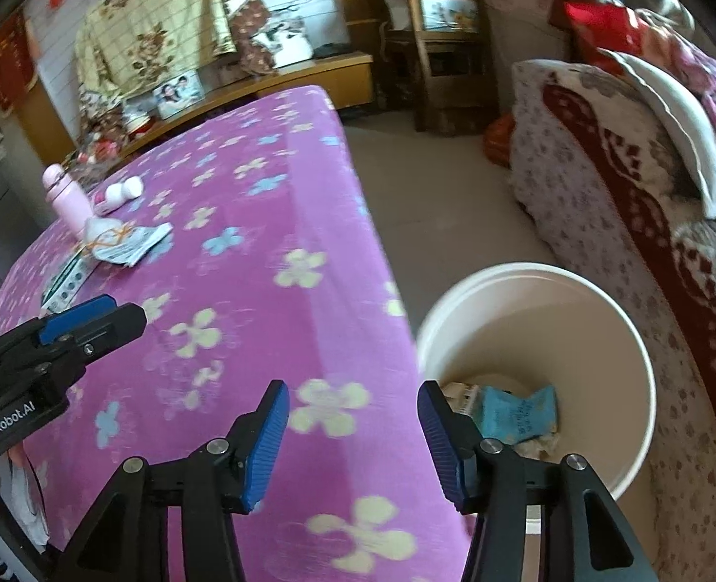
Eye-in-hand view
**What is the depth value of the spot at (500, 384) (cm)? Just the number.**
43.2

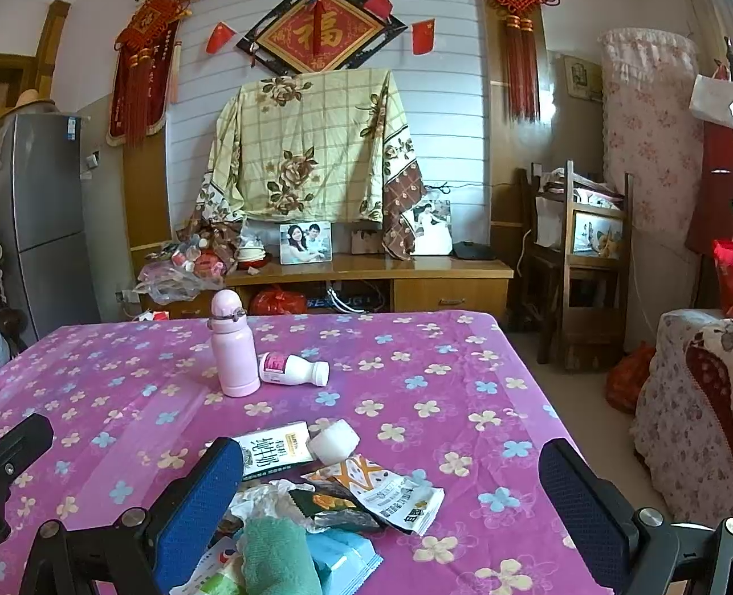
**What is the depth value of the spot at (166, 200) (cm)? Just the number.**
172.9

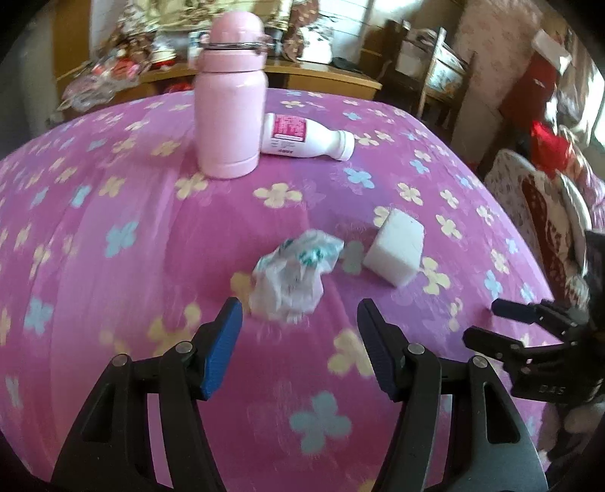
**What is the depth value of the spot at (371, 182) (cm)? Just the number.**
26.7

